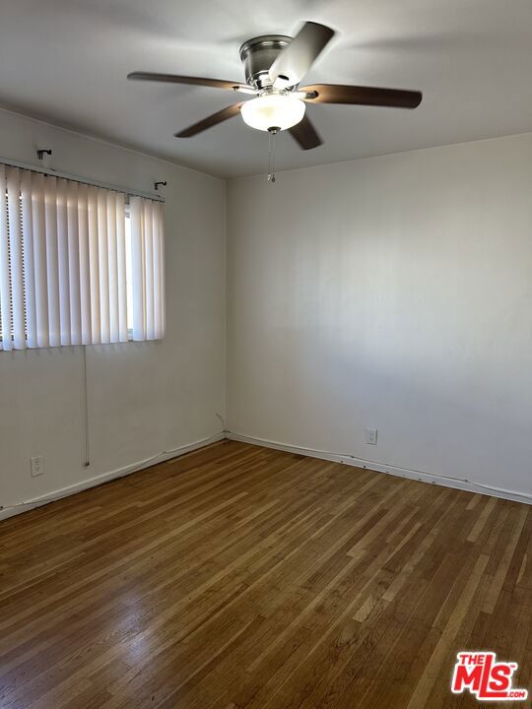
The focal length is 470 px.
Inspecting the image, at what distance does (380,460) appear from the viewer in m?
3.96

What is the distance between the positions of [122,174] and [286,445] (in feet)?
8.93

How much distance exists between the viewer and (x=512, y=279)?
3.31 meters

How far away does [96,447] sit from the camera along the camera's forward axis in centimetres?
355

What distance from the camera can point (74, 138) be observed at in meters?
3.23

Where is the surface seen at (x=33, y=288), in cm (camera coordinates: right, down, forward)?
(-148, -42, 299)

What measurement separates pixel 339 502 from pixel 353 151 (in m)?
2.61

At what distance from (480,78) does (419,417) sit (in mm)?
2339

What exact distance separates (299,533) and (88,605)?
4.02 feet

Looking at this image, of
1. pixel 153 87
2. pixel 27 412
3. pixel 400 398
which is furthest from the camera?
pixel 400 398

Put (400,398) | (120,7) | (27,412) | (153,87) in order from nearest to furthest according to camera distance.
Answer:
(120,7) → (153,87) → (27,412) → (400,398)

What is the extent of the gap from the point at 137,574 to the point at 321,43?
247 cm

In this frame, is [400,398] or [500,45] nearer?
[500,45]

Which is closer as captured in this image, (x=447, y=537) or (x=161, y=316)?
(x=447, y=537)

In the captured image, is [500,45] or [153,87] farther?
[153,87]

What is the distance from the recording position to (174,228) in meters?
4.07

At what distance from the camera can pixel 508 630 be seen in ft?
6.64

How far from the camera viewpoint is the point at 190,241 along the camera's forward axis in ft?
13.9

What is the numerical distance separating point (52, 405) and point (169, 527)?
1.17m

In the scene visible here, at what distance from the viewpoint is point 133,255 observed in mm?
3664

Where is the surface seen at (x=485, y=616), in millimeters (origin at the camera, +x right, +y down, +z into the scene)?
(980, 1173, 2111)

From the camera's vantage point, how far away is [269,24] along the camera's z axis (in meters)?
1.93

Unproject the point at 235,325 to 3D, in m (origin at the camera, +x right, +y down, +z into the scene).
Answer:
(-0.30, -0.29, 4.70)
